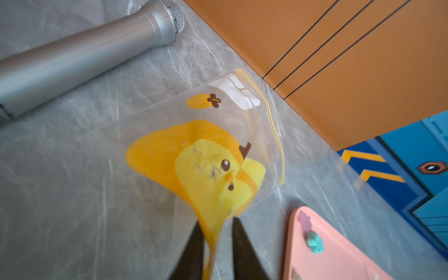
How far off is the silver microphone at 85,49 from the hand's fingertips?
17 cm
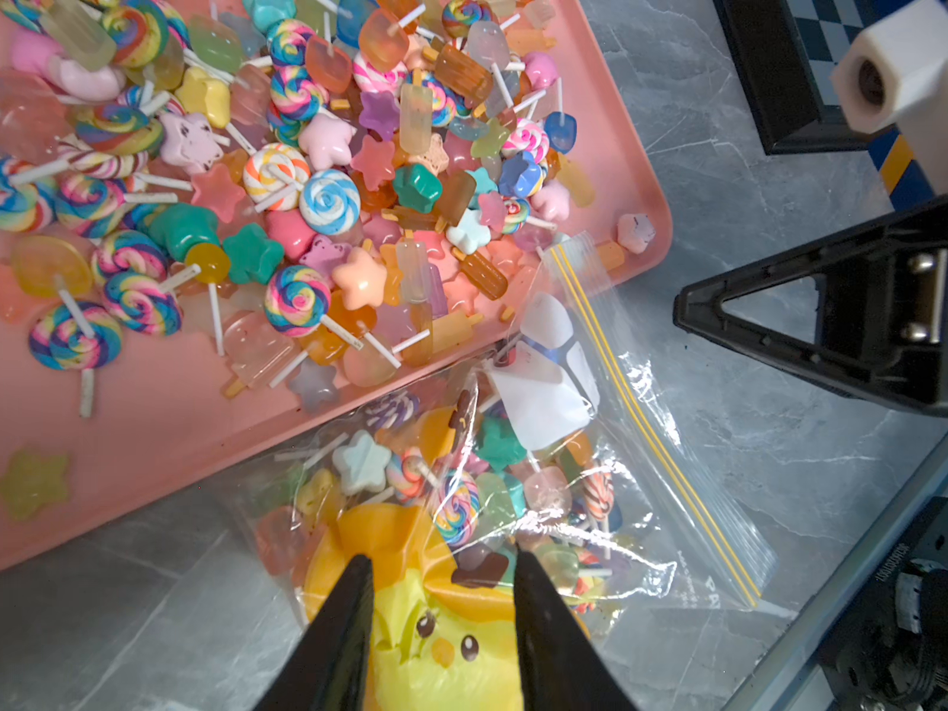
How far off is the yellow chick at 444,640 from the hand's fingertips?
5 cm
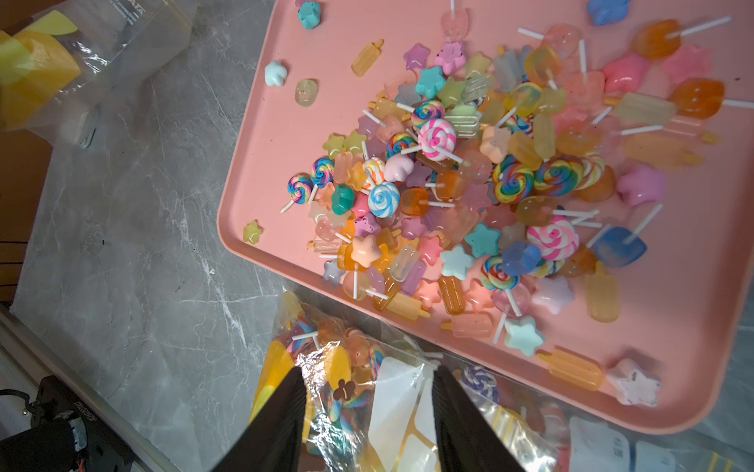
How far off is the pink tray at 265,135 from the hand's fingertips?
25 cm
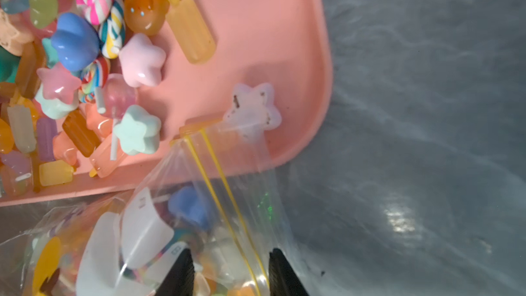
How far off is the bag at 162,242 from the hand's fingertips?
3 cm
